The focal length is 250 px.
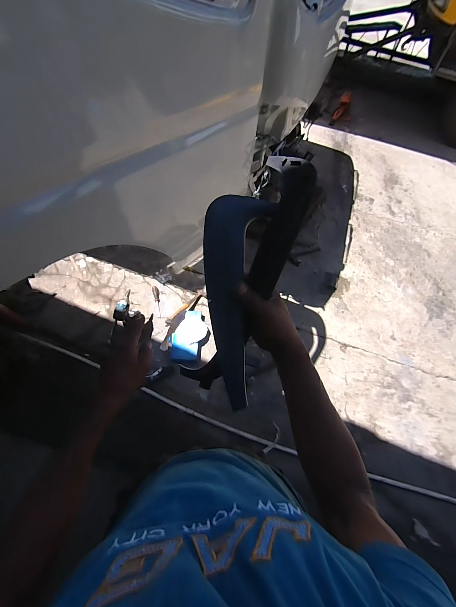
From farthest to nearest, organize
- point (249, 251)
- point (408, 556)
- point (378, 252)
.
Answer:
point (378, 252) > point (249, 251) > point (408, 556)

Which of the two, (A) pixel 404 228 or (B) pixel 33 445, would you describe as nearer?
(B) pixel 33 445

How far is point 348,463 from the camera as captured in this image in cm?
35.7

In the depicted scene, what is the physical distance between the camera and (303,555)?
0.225 metres

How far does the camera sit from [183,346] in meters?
1.444

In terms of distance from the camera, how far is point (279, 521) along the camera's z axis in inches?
10.18

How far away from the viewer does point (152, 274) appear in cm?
171.1

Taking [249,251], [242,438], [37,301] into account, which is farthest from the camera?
[37,301]

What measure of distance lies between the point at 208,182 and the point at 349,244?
1170mm

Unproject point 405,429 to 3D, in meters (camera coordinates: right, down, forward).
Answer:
(0.922, 0.646, 1.294)

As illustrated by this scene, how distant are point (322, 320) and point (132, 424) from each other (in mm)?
1251

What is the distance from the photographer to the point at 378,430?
4.273ft

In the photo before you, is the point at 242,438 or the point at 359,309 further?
the point at 359,309

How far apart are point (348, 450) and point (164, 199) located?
143.8 cm

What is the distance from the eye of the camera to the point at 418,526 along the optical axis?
1.118 metres

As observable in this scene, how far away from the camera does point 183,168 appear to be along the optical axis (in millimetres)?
1388

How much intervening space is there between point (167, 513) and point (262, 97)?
1.062 m

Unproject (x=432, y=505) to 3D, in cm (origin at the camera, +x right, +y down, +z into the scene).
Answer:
(92.6, 90.3, 114.2)

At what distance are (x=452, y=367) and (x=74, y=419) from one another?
7.214ft

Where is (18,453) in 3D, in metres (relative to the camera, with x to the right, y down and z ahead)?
(-1.054, 0.748, 1.356)

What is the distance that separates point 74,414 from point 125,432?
337 millimetres

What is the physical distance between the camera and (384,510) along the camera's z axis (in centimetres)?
114.8

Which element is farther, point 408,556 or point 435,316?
point 435,316
